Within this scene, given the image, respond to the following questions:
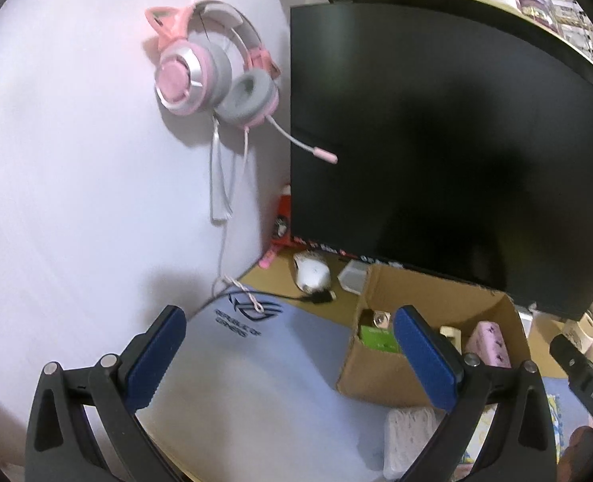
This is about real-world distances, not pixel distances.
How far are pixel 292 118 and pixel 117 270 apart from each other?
30.1cm

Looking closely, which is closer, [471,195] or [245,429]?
[245,429]

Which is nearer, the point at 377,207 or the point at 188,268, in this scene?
the point at 377,207

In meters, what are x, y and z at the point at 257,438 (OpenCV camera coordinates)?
(-0.040, 0.215, 0.201)

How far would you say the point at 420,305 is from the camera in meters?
0.327

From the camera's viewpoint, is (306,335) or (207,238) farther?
(207,238)

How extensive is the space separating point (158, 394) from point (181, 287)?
0.177 m

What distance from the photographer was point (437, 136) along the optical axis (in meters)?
0.229

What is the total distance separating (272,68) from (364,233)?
0.307 m

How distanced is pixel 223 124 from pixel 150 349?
1.204ft

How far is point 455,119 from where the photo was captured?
0.208 metres

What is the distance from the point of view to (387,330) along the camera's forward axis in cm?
28.6

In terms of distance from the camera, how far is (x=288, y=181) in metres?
0.587

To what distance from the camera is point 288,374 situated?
0.283 metres

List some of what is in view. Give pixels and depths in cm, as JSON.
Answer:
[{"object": "green box", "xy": [377, 339], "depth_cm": 27.1}, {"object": "blue desk mat", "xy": [246, 369], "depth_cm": 28.4}, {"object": "white mouse", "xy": [312, 272], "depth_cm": 43.2}]

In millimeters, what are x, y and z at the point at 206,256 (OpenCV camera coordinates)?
(-152, 26, 397)

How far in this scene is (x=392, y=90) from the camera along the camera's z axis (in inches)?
8.85

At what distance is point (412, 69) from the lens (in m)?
0.200
